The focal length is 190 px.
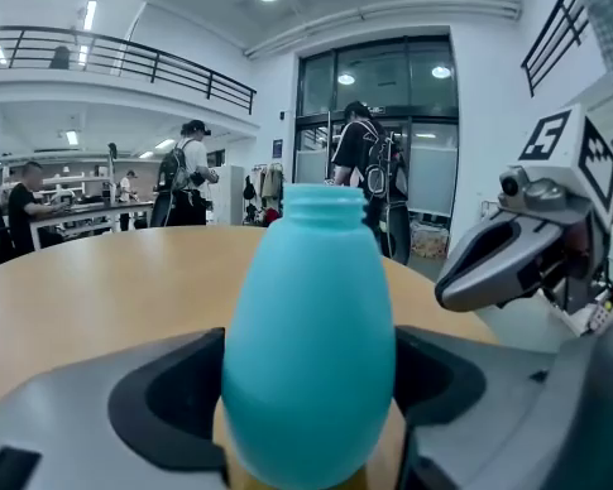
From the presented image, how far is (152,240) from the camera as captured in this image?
0.46 m

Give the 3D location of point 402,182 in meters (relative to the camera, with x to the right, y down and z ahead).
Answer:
(0.761, -0.489, 1.375)

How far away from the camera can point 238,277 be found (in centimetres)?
31.7

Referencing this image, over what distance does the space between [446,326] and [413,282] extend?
0.14 metres

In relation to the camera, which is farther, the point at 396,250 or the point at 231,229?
the point at 396,250

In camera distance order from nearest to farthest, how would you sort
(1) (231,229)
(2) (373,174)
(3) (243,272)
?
(3) (243,272), (1) (231,229), (2) (373,174)

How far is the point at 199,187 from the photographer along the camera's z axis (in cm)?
150.6

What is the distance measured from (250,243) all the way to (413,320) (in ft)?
1.44

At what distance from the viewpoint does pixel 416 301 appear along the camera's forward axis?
273 millimetres

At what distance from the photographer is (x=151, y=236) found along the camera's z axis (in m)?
0.50

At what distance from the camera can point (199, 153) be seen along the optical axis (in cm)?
139.8

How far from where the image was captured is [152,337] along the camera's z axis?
151 millimetres

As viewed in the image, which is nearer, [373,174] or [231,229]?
[231,229]

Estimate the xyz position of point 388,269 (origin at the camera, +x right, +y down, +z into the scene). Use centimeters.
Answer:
(17.9, 5.4, 39.8)

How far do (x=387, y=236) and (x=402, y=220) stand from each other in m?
0.18

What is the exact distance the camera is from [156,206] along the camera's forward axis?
134.9 cm

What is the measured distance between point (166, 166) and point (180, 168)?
0.445 ft
